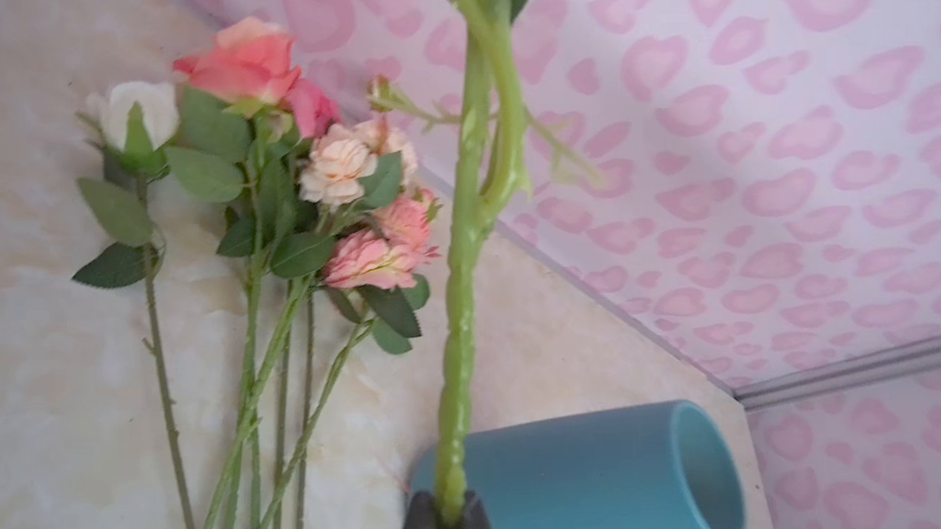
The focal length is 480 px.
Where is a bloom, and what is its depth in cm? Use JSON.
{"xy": [343, 161], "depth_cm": 37.6}
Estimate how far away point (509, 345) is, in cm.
51.8
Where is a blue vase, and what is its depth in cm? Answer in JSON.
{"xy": [610, 491], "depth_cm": 25.0}
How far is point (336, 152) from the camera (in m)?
0.374
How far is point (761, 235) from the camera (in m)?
0.596
